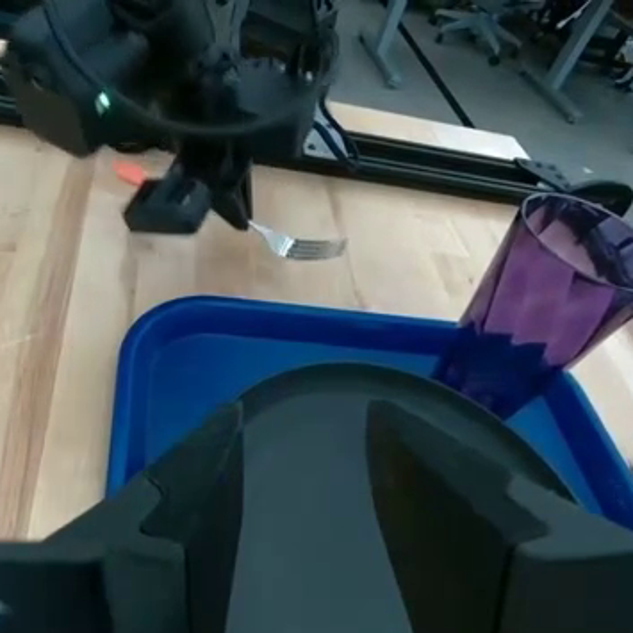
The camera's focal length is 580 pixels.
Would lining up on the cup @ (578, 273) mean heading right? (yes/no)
Yes

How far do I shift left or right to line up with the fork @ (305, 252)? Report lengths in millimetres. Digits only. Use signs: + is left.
-41

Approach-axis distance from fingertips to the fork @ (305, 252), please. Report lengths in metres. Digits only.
0.401

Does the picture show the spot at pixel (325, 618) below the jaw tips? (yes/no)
Yes

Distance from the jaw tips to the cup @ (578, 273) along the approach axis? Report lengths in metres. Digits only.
0.196

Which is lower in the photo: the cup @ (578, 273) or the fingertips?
The fingertips

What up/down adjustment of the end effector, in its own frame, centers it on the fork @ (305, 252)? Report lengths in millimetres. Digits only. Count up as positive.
-64

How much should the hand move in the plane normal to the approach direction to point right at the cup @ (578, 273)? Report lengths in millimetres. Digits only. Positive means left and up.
-164, -26

